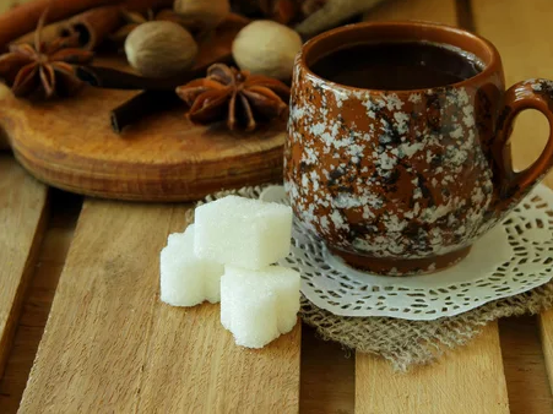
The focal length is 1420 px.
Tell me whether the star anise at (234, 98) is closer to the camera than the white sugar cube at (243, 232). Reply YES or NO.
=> NO
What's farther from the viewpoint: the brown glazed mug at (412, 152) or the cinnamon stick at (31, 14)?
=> the cinnamon stick
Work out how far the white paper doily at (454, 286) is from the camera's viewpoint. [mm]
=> 418mm
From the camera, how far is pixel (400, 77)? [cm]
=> 42.1cm
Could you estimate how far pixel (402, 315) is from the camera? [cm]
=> 40.4cm
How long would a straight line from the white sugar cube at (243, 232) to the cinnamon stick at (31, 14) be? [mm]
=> 202mm
